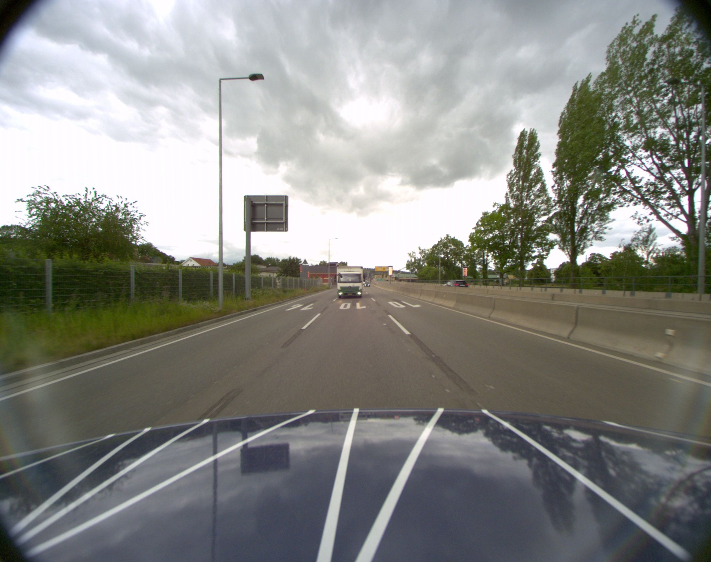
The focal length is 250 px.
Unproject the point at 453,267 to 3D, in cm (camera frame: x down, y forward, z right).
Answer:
(-373, 5903, 2275)

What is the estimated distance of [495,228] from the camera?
1348 inches

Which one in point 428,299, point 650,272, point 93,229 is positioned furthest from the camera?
point 93,229

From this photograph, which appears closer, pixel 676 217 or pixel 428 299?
pixel 428 299

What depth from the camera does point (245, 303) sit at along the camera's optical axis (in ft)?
53.6

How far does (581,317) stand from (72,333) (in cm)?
1180

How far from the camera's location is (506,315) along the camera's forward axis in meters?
8.64

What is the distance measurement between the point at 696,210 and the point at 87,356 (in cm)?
2963

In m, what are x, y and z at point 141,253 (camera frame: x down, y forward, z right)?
(-3.49, 29.37, -25.27)

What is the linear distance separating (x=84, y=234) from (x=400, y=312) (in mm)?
32034

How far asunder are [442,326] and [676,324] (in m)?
5.02

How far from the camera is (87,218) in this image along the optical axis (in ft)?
86.7

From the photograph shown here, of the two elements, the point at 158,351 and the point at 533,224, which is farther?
the point at 533,224

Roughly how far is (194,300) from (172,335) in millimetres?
8222

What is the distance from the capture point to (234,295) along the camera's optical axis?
17.0 m

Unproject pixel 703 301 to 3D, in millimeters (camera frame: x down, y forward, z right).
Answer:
(891, 12346, 17121)

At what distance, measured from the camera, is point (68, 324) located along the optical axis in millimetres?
6134

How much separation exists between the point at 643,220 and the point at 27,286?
115ft

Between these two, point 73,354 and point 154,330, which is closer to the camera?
point 73,354

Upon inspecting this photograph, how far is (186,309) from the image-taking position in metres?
10.6

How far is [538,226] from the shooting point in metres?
29.9

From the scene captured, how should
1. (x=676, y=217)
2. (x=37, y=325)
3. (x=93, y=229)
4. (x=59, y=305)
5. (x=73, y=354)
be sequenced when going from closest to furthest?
(x=73, y=354)
(x=37, y=325)
(x=59, y=305)
(x=676, y=217)
(x=93, y=229)

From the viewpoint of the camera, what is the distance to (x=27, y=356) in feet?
16.3
